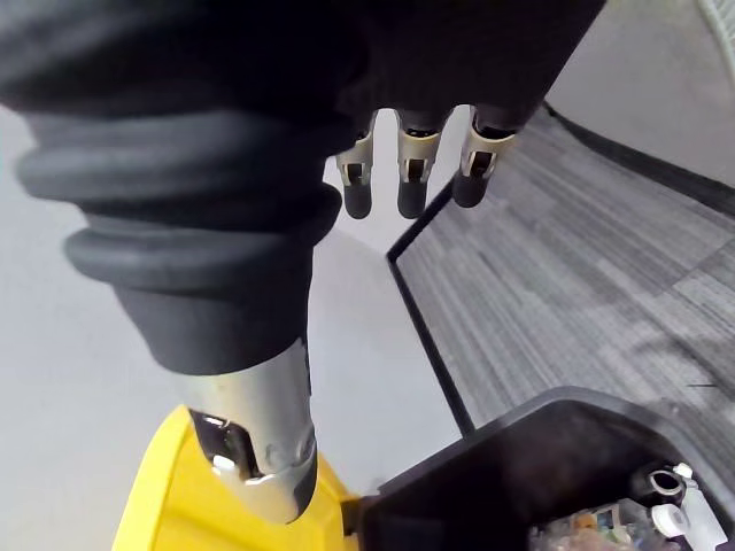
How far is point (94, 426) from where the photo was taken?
13.53 inches

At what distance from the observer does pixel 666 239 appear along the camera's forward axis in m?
0.592

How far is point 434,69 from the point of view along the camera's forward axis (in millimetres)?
64

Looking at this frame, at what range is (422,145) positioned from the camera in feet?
0.466

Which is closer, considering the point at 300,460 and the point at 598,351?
the point at 300,460

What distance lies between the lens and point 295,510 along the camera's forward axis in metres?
0.084

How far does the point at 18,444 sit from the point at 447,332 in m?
0.804

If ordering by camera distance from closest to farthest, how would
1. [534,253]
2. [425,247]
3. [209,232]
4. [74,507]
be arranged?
[209,232] < [74,507] < [534,253] < [425,247]

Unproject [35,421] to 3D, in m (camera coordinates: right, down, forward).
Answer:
(-0.298, 0.124, 0.315)

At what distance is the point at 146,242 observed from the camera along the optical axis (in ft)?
0.160

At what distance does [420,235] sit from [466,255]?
0.227m

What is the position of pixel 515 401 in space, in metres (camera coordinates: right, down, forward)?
(0.315, 0.227, 0.692)

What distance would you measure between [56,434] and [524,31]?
1.450ft

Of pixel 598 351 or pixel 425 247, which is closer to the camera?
pixel 598 351

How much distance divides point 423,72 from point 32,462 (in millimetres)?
416

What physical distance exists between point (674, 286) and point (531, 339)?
248mm

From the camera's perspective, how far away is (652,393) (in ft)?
1.729

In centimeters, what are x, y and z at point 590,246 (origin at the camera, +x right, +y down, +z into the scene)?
(46.7, -8.4, 69.3)

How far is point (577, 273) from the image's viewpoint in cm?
69.3

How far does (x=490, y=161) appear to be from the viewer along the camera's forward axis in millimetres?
145

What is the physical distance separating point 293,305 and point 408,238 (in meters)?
1.134

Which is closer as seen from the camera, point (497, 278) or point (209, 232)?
point (209, 232)

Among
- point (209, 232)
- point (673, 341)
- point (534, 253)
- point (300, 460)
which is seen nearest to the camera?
point (209, 232)
